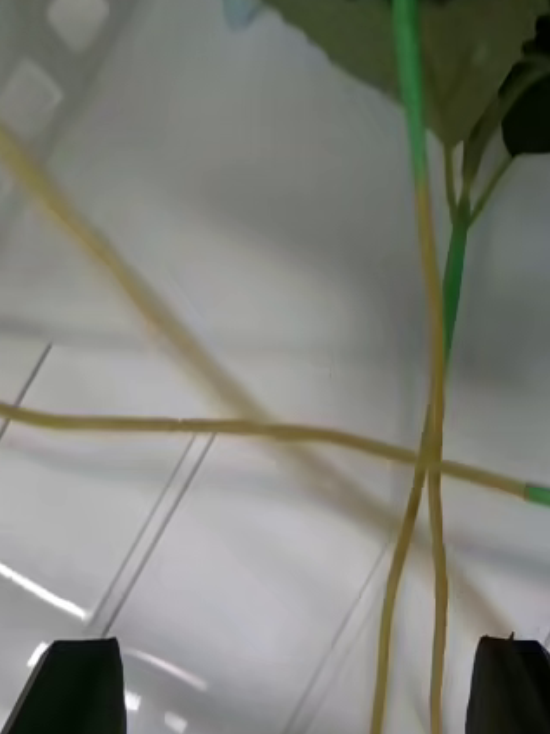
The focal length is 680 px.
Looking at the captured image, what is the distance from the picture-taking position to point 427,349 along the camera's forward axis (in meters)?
0.18

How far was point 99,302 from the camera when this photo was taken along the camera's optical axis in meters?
0.19

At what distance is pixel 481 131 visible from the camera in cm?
18.2

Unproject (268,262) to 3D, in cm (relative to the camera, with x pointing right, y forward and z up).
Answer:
(-0.2, 18.6, 2.9)

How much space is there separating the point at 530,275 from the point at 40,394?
0.454ft

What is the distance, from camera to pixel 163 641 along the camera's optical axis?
190mm

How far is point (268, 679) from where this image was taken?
190 millimetres

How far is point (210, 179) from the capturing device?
0.18 meters

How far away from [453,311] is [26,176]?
123 mm

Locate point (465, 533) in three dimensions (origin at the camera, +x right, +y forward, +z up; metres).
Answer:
(0.052, 0.187, -0.045)

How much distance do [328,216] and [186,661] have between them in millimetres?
127

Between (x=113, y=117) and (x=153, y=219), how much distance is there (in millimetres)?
31

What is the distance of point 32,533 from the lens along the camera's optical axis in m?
0.19

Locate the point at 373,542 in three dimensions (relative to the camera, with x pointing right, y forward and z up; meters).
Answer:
(0.027, 0.188, -0.048)

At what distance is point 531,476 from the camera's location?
18.6 centimetres

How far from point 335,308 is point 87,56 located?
0.10 metres

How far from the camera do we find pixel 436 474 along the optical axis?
18.8cm

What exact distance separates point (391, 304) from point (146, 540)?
0.09m
